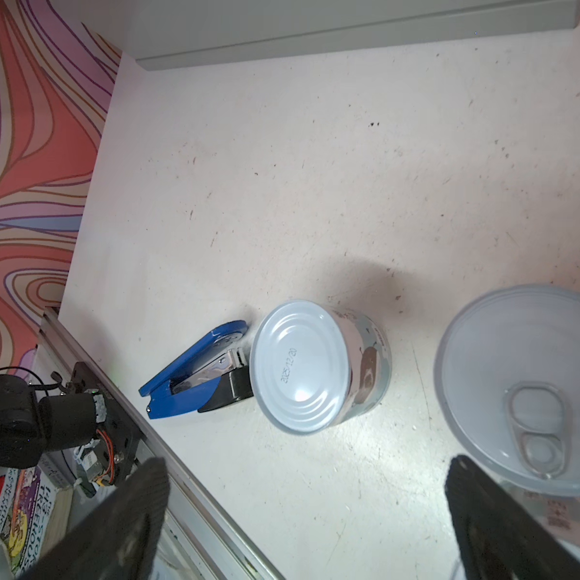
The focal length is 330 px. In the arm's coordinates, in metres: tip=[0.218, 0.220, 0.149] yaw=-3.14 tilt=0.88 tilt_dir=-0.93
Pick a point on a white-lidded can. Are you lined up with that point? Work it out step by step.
White-lidded can: pixel (320, 351)
Going straight down, the gripper lands at: (431, 411)
Error right in the picture ≈ -0.043 m
Error up in the picture ≈ 0.034 m
Picture right, in the arm's axes = (cos(yaw), sin(yaw)) = (cos(-3.14), sin(-3.14)) = (-1.000, -0.002)
Picture up, in the arm's axes = (-sin(yaw), cos(yaw)) = (0.002, -1.000)
Move = error right × picture right + error up × picture up = -0.043 × (-1.000, -0.002) + 0.034 × (0.002, -1.000) = (0.043, -0.034) m
Target = tip + move = (0.218, 0.220) + (0.043, -0.034) = (0.261, 0.186) m
Length of the move = √(0.043² + (-0.034)²) = 0.055 m
Lined up (within 0.02 m)? 0.055 ≥ 0.02, so no
